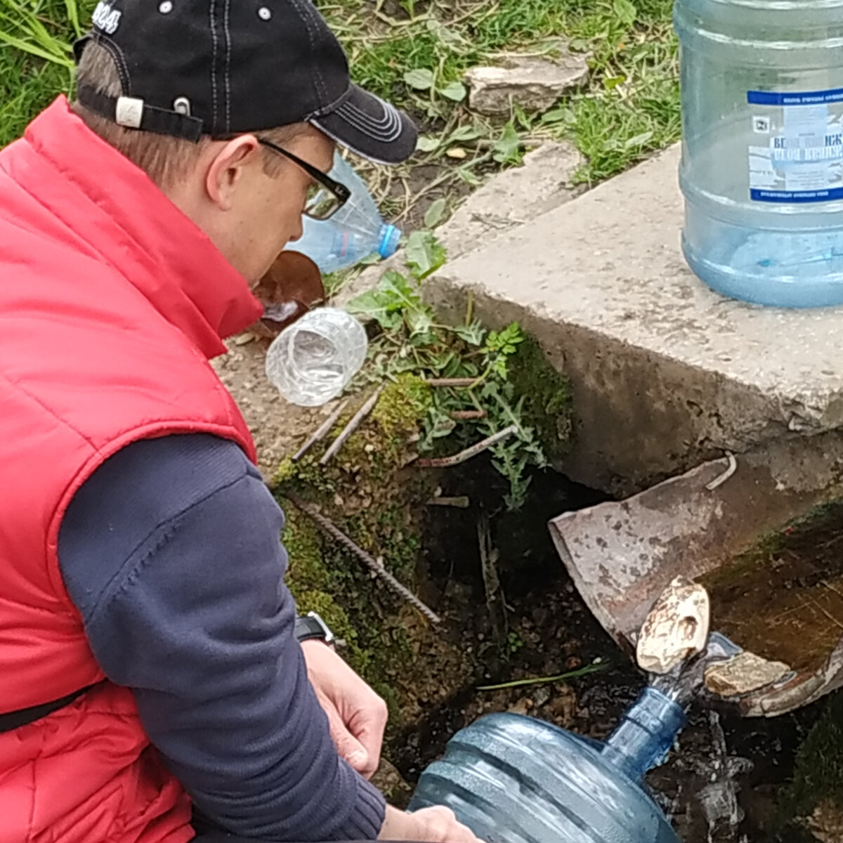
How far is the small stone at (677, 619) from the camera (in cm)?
225.8
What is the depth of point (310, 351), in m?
2.73
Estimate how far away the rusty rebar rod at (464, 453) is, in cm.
266.0
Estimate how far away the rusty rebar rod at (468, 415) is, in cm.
266.6
